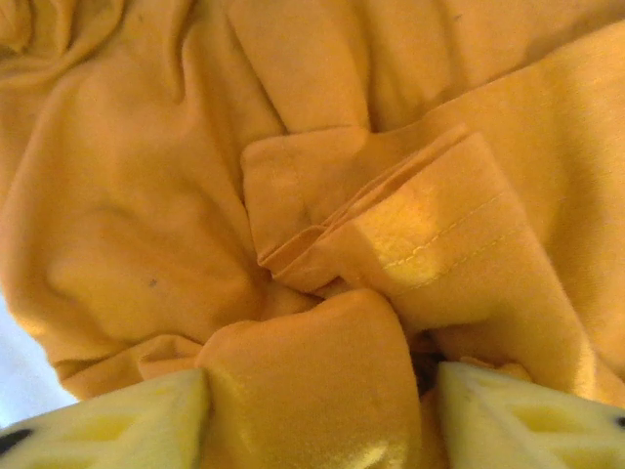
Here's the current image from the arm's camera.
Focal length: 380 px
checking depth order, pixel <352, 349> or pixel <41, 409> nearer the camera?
Pixel <352, 349>.
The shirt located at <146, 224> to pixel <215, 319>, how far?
Around 41 mm.
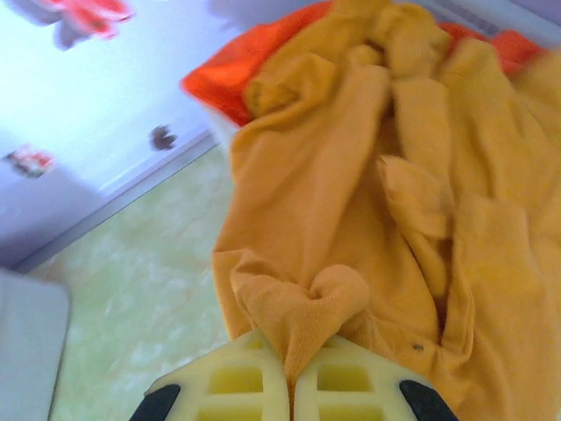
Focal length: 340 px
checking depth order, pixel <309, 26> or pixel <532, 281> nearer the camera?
Pixel <532, 281>.
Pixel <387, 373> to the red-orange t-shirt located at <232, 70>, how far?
Around 294 mm.
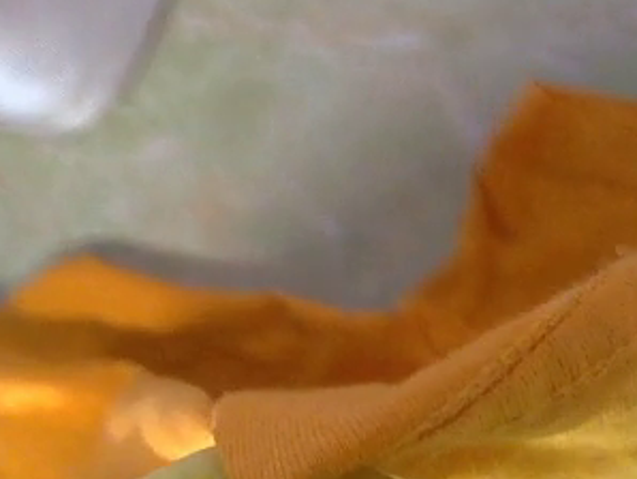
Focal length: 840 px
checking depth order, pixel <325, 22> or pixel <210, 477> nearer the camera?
Pixel <210, 477>.
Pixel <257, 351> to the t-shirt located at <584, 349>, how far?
Around 180 mm.
